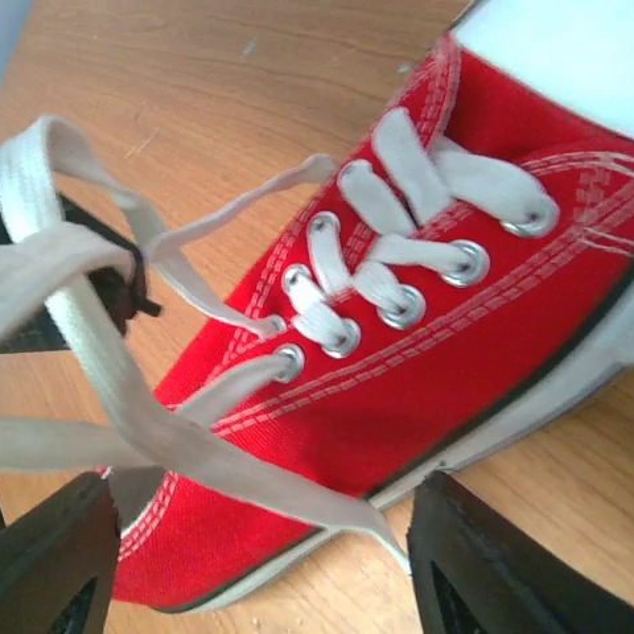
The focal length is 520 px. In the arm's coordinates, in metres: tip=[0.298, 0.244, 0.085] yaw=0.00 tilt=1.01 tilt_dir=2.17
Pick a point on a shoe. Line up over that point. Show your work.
Shoe: pixel (472, 274)
Spot straight below the gripper: (395, 499)
Offset right in the image ≈ 0.032 m
Offset up in the image ≈ 0.046 m
Image right, in the arm's axes = (cos(yaw), sin(yaw)) = (cos(0.00), sin(0.00)) = (1.000, 0.000)
Image up, in the arm's axes = (-sin(yaw), cos(yaw)) = (0.000, 1.000)
Move = offset right × image right + offset up × image up = 0.032 × (1.000, 0.000) + 0.046 × (0.000, 1.000) = (0.032, 0.046) m
Goal = tip + move = (0.298, 0.244) + (0.032, 0.046) = (0.330, 0.290) m
Distance to move = √(0.032² + 0.046²) = 0.056 m
Lined up before the move (within 0.02 m)? 0.056 ≥ 0.02, so no
